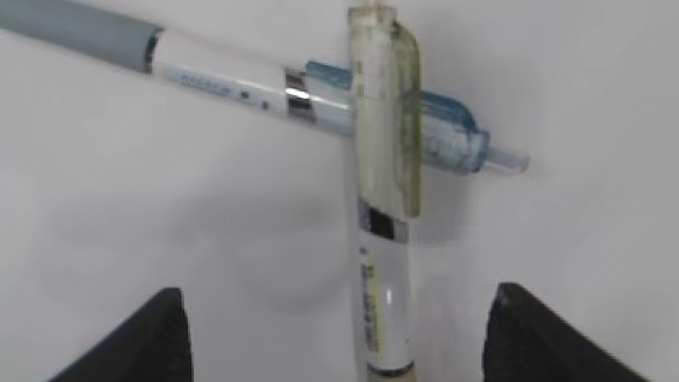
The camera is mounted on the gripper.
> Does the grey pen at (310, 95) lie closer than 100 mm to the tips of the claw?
Yes.
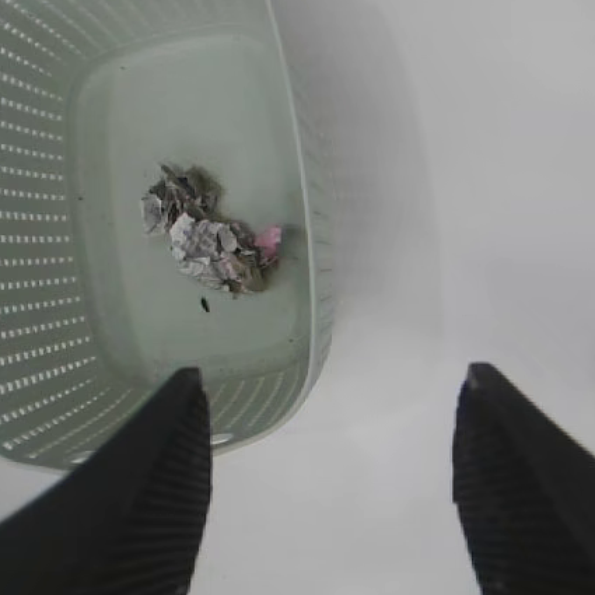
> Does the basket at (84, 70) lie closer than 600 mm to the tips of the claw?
Yes.
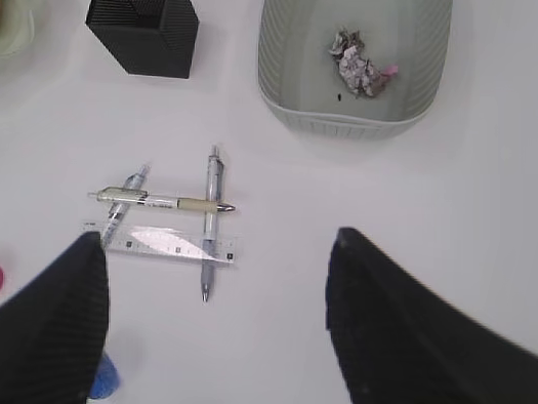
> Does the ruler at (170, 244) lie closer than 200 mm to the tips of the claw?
No.
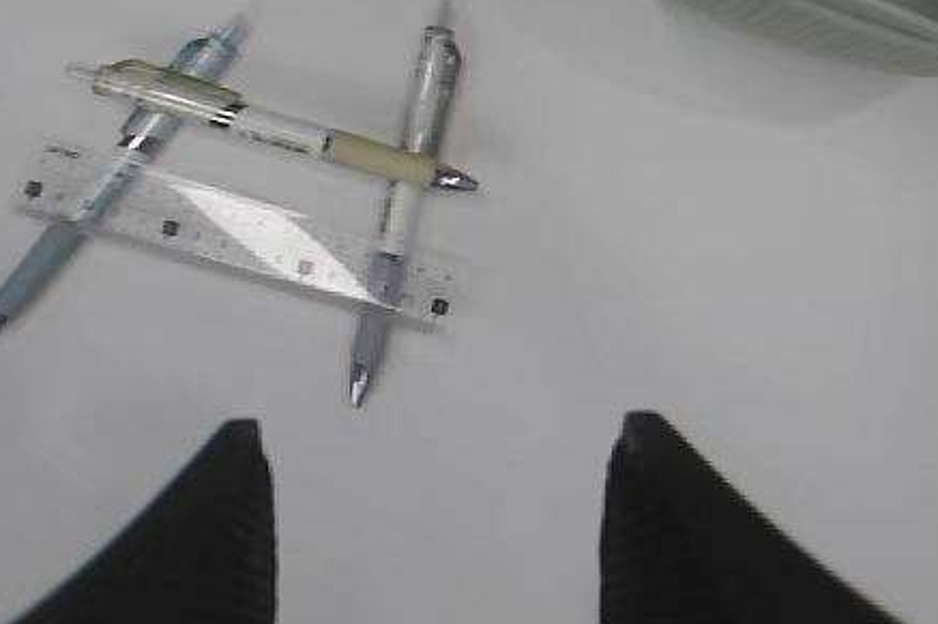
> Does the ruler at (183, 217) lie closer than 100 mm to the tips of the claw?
No.
